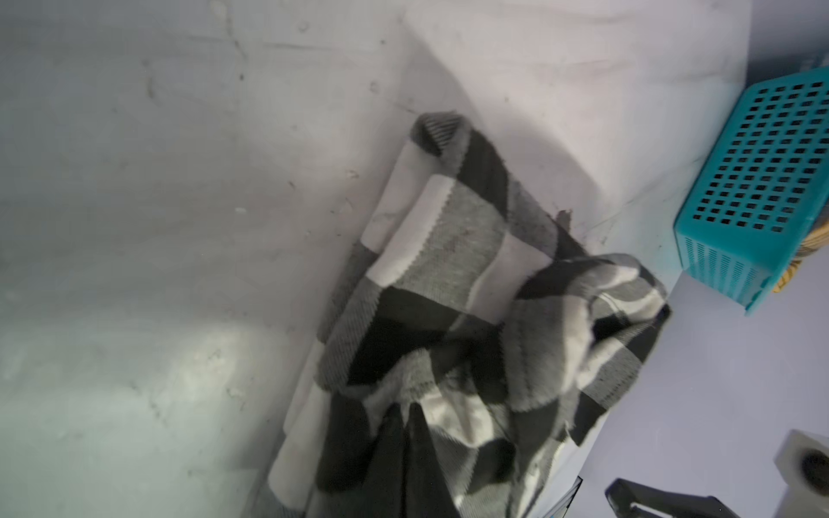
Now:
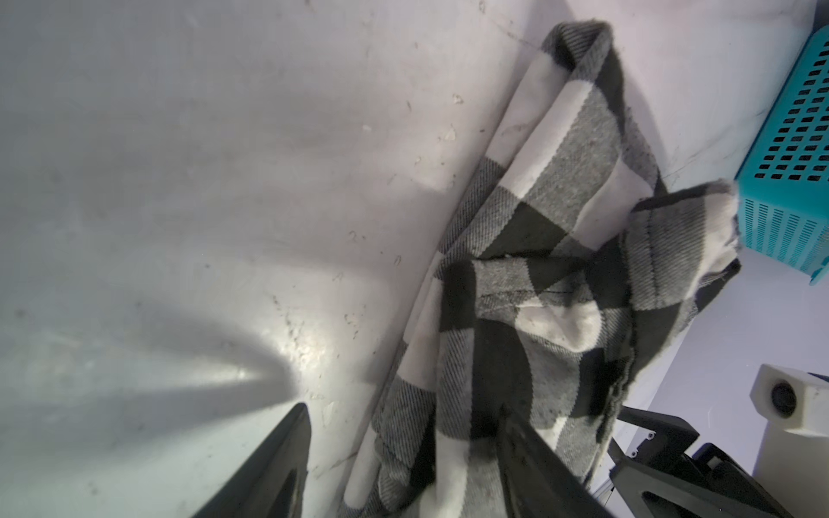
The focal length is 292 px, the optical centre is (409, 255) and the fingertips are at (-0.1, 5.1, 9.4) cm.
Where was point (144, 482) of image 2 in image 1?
out of view
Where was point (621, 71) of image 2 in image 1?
[496, 156]
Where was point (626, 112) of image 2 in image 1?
[512, 188]
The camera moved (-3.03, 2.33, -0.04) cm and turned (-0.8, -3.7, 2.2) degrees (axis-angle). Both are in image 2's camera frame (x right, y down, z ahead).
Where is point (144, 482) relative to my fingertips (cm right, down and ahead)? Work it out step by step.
Same point in image 1: out of view, so can't triangulate
Depth by eye ~ 8.2 cm
Right of the camera ~ -7.5 cm
Down from the camera ~ 6.0 cm
Offset = (right, down, depth) - fingertips = (-7.5, 6.0, 8.2) - (-0.1, 5.1, 9.4) = (-7.4, 0.9, -1.2) cm
Would closing now pinch that exact spot? no
